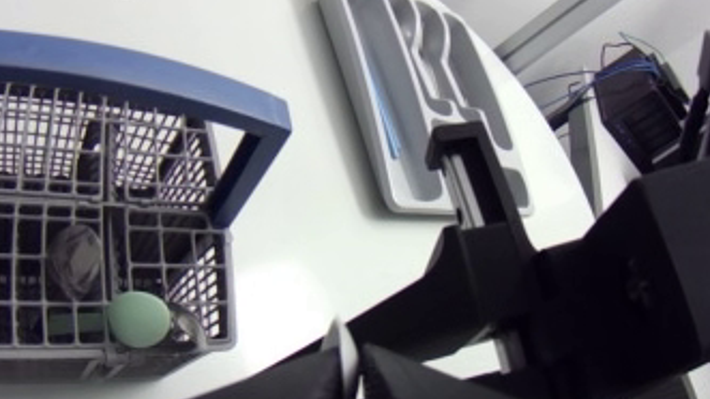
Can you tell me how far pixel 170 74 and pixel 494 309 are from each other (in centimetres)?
12.9

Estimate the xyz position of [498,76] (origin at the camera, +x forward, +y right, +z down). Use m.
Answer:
(0.900, 0.279, -0.243)

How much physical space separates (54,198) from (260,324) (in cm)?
20.8

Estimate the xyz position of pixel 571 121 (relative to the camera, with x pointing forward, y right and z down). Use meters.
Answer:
(1.368, 0.658, -0.246)

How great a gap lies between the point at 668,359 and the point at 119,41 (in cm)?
47.1

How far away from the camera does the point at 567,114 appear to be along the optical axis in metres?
1.432

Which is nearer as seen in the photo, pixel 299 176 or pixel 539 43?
pixel 299 176

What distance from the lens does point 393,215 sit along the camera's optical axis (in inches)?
20.56

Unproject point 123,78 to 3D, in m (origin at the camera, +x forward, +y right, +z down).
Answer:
(0.141, -0.075, -0.040)

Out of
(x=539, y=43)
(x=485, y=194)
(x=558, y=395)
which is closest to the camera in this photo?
(x=558, y=395)

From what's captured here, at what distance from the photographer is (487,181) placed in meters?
0.165

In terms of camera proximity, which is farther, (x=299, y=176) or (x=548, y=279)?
(x=299, y=176)

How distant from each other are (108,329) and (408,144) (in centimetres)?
44.3

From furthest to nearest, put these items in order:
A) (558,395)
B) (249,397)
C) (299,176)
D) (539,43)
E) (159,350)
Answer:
(539,43), (299,176), (159,350), (558,395), (249,397)

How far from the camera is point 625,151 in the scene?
1.274 meters

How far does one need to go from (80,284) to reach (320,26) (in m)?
0.504

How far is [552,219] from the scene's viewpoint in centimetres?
75.7

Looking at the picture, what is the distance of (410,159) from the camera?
0.574 metres

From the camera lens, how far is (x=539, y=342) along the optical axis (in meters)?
0.128

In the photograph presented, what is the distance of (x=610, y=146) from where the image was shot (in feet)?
3.931

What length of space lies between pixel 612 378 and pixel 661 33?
77.36 inches

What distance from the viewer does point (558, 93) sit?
154.4 centimetres

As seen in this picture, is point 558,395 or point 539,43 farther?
point 539,43
